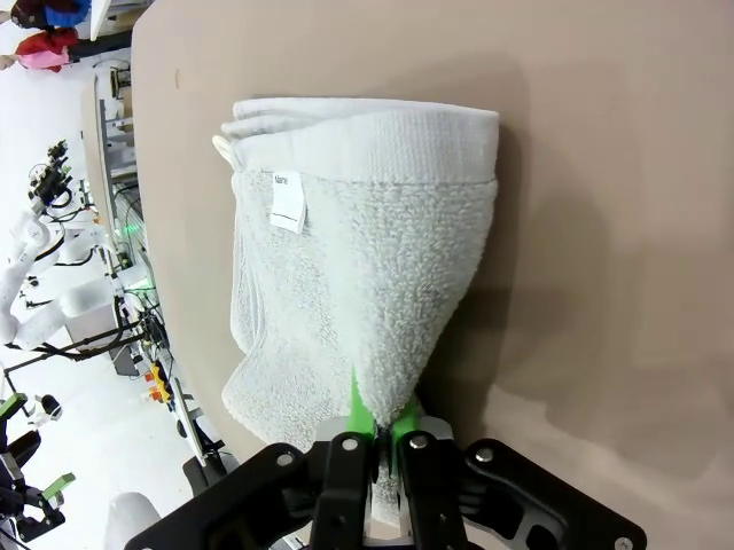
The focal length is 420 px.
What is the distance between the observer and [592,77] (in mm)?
86

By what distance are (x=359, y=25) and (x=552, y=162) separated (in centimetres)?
9.2

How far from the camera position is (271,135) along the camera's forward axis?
189 mm

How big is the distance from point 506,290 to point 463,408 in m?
0.056

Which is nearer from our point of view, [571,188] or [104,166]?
[571,188]

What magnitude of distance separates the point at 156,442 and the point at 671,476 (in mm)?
3982

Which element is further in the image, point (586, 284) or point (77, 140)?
point (77, 140)

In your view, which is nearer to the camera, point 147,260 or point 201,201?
point 201,201

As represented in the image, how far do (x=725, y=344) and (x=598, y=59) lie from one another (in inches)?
3.08

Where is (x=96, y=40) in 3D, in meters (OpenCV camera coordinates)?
(-2.638, -2.323, 2.935)

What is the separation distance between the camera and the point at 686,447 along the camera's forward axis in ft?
0.287

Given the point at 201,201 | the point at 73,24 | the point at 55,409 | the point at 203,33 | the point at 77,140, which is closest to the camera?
the point at 203,33

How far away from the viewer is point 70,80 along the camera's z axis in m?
3.156

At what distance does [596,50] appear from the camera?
0.082 meters

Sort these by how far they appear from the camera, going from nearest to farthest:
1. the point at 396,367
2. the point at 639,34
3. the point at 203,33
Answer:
the point at 639,34 → the point at 396,367 → the point at 203,33

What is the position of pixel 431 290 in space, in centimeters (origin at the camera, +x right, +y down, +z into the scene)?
(1.8, 0.3, 11.9)

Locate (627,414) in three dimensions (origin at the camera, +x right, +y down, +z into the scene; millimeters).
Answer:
(76, 40, 102)

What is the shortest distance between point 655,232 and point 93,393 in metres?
3.894

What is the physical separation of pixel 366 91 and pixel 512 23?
66mm

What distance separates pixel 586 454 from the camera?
116mm

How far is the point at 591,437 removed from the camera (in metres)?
0.114

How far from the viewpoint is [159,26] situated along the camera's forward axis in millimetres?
327

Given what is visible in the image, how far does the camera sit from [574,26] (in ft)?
0.275
